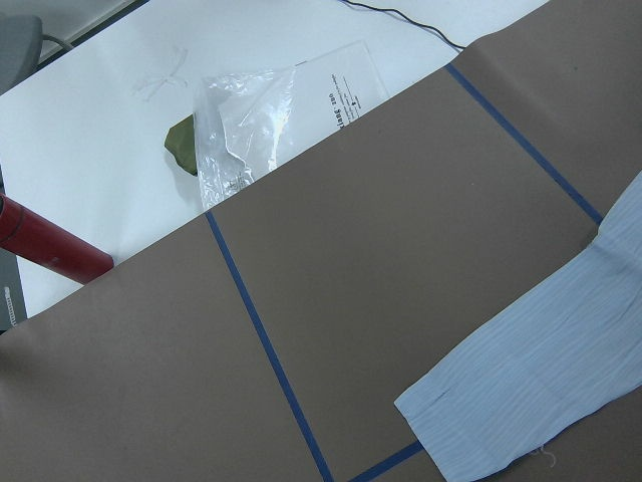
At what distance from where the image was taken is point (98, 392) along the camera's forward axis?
604 millimetres

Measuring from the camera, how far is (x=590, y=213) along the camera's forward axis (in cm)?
53.1

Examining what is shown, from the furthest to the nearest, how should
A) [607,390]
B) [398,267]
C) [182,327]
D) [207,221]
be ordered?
[207,221] > [182,327] > [398,267] > [607,390]

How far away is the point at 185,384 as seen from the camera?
0.578m

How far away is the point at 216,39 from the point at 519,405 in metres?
0.875

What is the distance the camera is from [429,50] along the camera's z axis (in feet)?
2.673

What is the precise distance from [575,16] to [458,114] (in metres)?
0.218

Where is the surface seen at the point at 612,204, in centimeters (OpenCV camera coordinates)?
(33.0, -4.5, 52.8)

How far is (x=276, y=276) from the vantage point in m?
0.602

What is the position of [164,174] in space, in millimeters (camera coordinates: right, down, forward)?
(-290, -128, 860)

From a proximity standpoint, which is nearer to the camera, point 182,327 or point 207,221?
point 182,327

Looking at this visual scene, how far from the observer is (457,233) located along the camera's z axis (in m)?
0.563

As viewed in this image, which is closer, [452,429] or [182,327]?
[452,429]

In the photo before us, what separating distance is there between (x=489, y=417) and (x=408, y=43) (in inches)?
25.32

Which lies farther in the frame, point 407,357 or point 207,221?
point 207,221

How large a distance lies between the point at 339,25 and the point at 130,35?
490 mm

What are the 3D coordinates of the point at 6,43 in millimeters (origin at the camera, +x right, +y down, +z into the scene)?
(-1182, -751, 1737)

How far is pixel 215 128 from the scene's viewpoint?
2.642ft

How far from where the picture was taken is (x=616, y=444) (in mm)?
440

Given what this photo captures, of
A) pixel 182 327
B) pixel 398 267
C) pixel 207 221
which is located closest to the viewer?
pixel 398 267

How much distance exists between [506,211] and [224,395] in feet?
1.320

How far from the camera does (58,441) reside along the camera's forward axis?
59.1cm

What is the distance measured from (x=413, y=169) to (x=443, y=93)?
12.5cm
